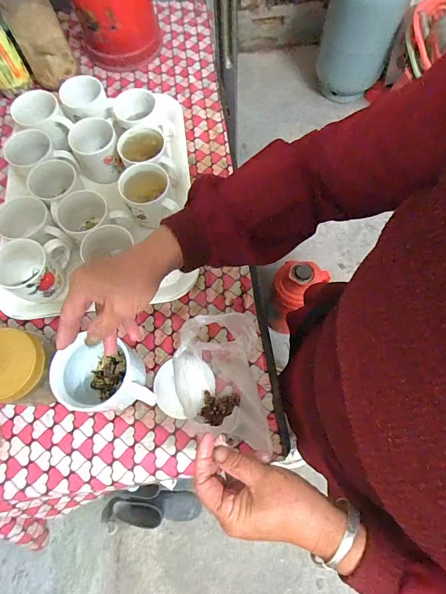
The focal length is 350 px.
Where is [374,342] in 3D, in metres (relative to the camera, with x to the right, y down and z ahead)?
(0.100, 0.030, 0.230)

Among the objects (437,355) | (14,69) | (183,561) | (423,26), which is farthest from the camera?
(423,26)

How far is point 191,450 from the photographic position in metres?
0.466

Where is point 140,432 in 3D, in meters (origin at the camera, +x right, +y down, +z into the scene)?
(-0.113, 0.187, 0.476)

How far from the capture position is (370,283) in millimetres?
240

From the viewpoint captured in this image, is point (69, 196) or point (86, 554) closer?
point (69, 196)

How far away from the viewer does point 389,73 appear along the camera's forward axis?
5.241 feet

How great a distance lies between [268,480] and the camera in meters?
0.291

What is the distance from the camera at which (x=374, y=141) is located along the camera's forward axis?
0.297 meters

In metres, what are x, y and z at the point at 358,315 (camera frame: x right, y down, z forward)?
(0.096, 0.013, 0.245)

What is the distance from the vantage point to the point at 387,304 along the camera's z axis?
8.81 inches

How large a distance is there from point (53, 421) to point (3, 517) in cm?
19.3

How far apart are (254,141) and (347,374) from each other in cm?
155.3

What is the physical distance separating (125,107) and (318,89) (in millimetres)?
1377

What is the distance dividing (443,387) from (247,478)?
183 millimetres

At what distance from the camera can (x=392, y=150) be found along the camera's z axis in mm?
297

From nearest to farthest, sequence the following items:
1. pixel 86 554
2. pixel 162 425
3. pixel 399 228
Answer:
pixel 399 228, pixel 162 425, pixel 86 554

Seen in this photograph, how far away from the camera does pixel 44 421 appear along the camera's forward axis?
483mm

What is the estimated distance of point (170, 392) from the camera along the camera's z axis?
48.7 centimetres

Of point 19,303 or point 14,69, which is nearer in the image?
point 19,303

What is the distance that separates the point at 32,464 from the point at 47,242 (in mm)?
306

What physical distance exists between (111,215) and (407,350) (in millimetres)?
452

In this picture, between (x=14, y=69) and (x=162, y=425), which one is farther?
(x=14, y=69)
